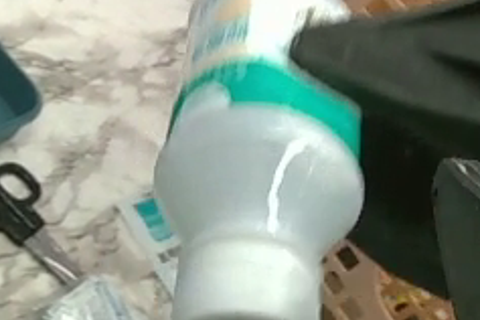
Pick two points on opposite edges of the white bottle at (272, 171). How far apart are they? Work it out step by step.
Real size: about 4.4 cm
Edges: (156, 171), (359, 171)
Size in the image = 359 - 156 = 203 px
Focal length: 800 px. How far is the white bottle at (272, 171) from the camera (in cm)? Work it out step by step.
Distance from the camera = focal length * real size / size in the image = 800 * 4.4 / 203 = 17.3 cm
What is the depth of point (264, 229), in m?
0.15
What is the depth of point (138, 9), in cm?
71.0
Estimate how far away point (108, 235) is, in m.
0.52
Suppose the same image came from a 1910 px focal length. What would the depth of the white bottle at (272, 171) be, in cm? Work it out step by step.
Distance from the camera = focal length * real size / size in the image = 1910 * 4.4 / 203 = 41.4 cm
